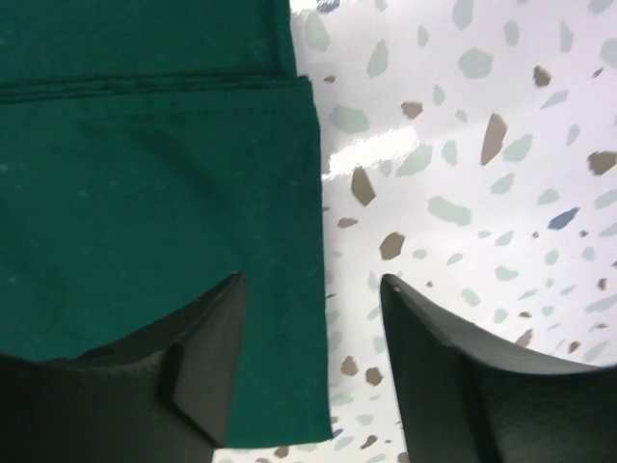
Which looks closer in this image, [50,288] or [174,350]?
[174,350]

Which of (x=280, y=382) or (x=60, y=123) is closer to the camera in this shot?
(x=60, y=123)

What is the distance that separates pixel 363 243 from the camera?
0.738ft

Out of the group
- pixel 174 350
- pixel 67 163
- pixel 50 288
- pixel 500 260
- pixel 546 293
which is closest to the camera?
pixel 174 350

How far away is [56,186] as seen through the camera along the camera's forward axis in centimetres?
18.1

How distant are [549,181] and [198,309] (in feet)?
0.70

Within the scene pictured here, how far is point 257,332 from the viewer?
0.795 ft

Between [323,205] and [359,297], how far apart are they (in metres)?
0.07

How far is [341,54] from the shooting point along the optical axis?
6.82 inches

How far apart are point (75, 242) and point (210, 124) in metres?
0.10

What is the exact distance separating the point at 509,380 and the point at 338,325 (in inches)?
8.12

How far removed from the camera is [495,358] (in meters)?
0.07

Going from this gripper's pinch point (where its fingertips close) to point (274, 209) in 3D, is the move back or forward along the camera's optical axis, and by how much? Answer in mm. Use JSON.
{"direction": "forward", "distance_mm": 54}

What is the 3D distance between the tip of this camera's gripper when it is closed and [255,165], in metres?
0.07

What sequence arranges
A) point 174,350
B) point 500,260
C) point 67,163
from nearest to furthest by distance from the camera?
point 174,350 < point 67,163 < point 500,260

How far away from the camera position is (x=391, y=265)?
23.5 centimetres

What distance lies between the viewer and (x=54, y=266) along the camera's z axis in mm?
201

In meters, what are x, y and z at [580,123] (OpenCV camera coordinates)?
(0.146, -0.063, 0.206)

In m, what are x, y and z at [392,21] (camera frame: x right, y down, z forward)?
(0.034, -0.097, 0.169)

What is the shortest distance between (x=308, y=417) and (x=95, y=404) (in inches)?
10.24

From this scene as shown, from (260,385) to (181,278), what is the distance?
0.10 metres

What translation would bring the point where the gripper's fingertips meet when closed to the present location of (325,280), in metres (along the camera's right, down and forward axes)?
(0.007, 0.008, 0.084)

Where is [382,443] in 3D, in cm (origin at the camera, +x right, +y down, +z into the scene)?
(5.7, 17.8, 32.6)

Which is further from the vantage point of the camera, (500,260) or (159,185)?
(500,260)

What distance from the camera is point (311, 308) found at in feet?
0.79

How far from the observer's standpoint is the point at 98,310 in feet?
0.71

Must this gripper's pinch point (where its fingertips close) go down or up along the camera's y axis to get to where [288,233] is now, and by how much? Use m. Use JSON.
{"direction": "up", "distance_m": 0.020}
